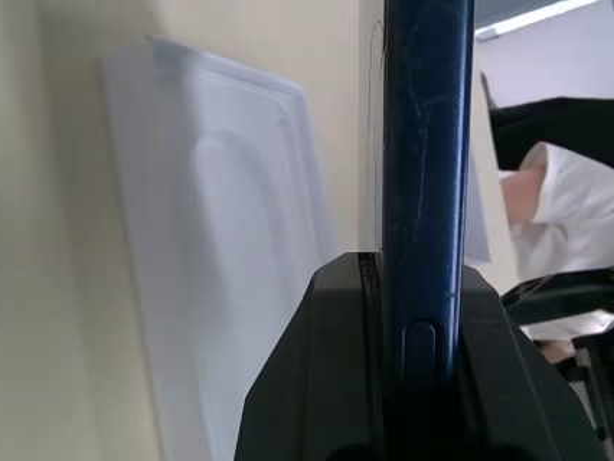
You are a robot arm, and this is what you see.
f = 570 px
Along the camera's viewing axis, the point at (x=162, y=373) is 16.0 centimeters out.
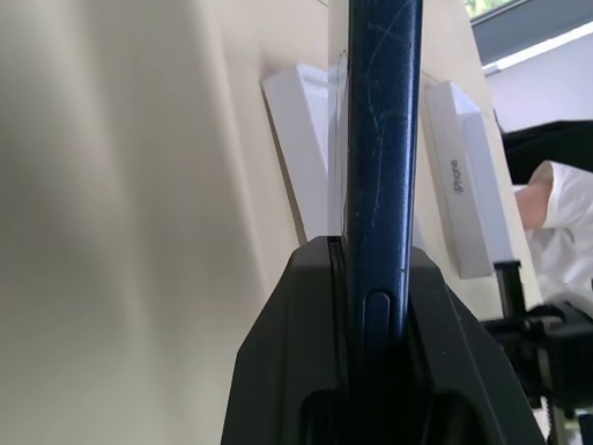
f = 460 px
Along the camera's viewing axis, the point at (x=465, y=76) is 51.9 centimeters out.
